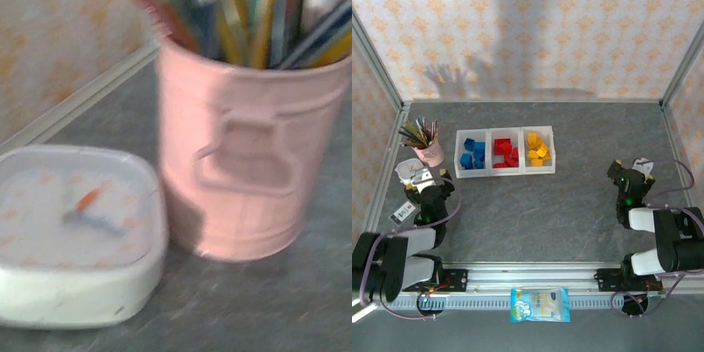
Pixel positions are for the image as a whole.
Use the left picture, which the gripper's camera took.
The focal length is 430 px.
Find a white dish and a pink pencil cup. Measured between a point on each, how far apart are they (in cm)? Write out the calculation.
White dish: pixel (63, 233), depth ~ 20.0 cm
Pink pencil cup: pixel (254, 157), depth ~ 19.3 cm
Gap in the image plane ~ 9.4 cm
Depth gap = 20.0 - 19.3 = 0.7 cm
Straight-line distance = sqrt(gap in the image plane**2 + depth gap**2) = sqrt(9.4**2 + 0.7**2) = 9.4 cm
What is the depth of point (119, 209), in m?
0.217
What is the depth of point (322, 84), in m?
0.178
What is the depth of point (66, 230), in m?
0.201
